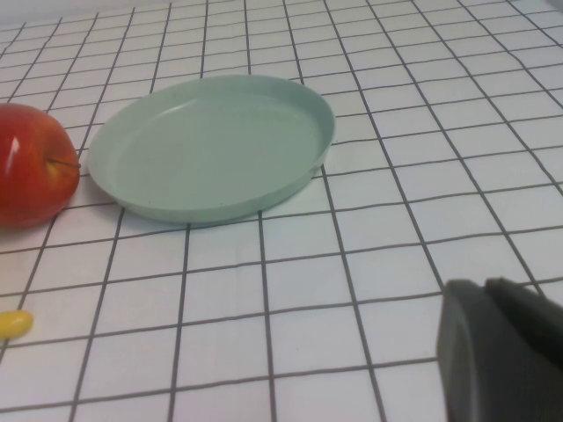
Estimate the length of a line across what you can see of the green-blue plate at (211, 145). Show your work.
Actual size ≈ 18.5 cm
Edges: (88, 168), (334, 133)
Size in pixels = sqrt((334 - 88)^2 + (168 - 133)^2) = 248 px
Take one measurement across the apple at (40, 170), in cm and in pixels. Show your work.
Actual size ≈ 7.6 cm
Edges: (40, 111), (40, 223)
Size in pixels = 223 - 111 = 112 px
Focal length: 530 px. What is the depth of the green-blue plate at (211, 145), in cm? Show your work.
Distance from the camera = focal length * actual size / size in pixels = 530 * 18.5 / 248 = 39.5 cm
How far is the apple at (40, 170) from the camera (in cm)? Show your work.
Distance from the camera = focal length * actual size / size in pixels = 530 * 7.6 / 112 = 36.0 cm
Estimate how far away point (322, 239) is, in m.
0.34
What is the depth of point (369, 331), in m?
0.29
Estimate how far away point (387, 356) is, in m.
0.28
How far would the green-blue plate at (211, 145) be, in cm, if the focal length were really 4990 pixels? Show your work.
Distance from the camera = focal length * actual size / size in pixels = 4990 * 18.5 / 248 = 372.2 cm
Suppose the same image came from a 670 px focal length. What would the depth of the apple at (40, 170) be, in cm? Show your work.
Distance from the camera = focal length * actual size / size in pixels = 670 * 7.6 / 112 = 45.5 cm
